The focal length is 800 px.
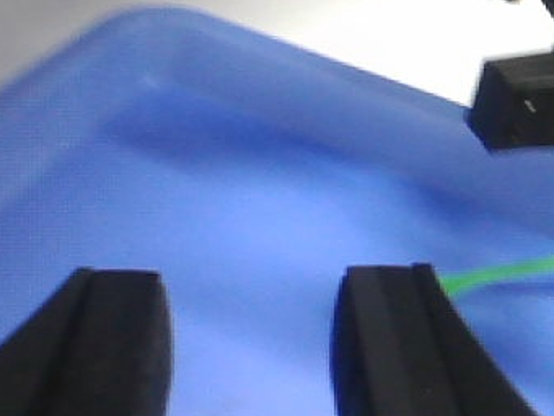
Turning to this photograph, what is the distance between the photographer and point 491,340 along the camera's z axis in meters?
0.292

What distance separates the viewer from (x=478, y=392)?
85 mm

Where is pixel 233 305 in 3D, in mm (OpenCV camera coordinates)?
(-15, 34, 291)

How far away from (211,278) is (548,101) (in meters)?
0.153

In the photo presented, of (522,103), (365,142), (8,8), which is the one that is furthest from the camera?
(8,8)

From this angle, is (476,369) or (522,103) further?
(522,103)

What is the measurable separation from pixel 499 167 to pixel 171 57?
15.3 cm

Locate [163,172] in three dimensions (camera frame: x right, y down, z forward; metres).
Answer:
(-0.048, -0.015, 0.337)

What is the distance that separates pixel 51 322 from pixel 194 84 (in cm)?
28.1

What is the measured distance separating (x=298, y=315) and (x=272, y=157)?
0.278 ft

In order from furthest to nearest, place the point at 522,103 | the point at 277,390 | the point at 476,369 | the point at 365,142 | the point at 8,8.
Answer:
1. the point at 8,8
2. the point at 365,142
3. the point at 277,390
4. the point at 522,103
5. the point at 476,369

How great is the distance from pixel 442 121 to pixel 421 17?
0.157 meters

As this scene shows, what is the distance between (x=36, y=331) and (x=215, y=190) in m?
0.241

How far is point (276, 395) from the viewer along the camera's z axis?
0.268 metres

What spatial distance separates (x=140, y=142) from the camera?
350mm

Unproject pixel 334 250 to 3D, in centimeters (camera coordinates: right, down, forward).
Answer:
(2.2, 1.6, 31.5)

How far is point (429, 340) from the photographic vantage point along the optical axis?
95 mm

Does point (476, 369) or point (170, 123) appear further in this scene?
point (170, 123)

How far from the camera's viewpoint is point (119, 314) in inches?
3.94

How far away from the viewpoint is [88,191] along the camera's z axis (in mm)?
325

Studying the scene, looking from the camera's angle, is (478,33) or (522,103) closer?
(522,103)

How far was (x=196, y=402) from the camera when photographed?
0.865 ft

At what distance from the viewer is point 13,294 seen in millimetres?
286
